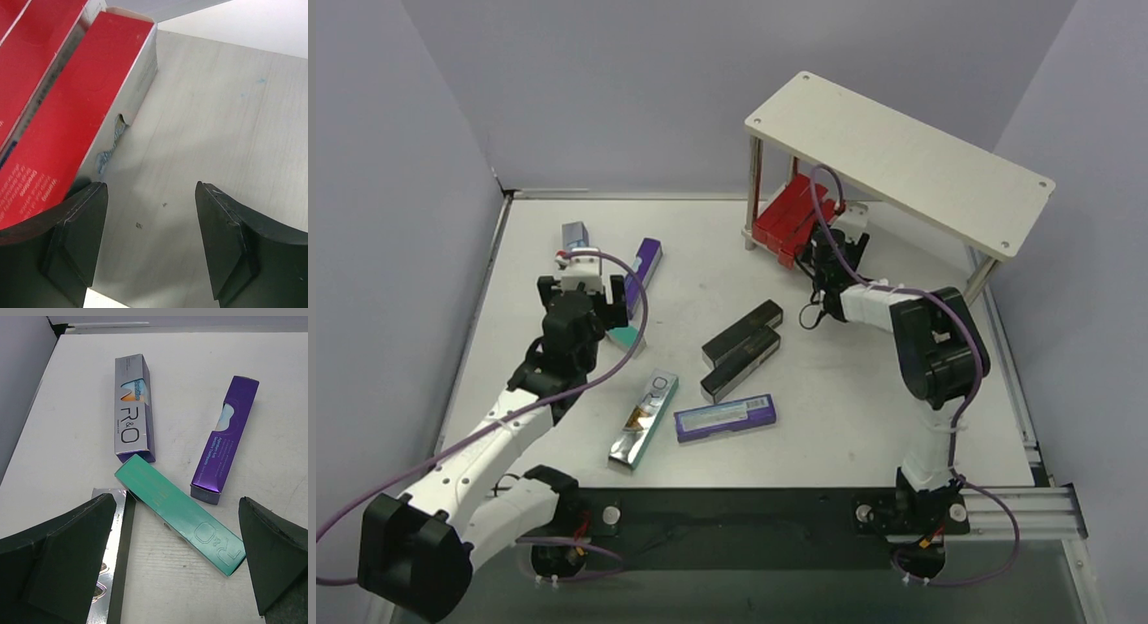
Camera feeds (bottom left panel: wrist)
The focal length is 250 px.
Along the gripper's pointing direction, would the silver-faced carton near (134,409) lie beyond a 50 cm advance?
A) No
B) Yes
A
Along the gripper's pointing direction, would the purple carton near (225,438) lie beyond a 10 cm advance?
A) No
B) Yes
B
Along the gripper's pointing direction, would the teal carton near (179,511) lie beyond a 3.2 cm advance?
A) No
B) Yes
B
Is the purple carton near (225,438) within 5 cm of the gripper's line of approach?
A) Yes
B) No
B
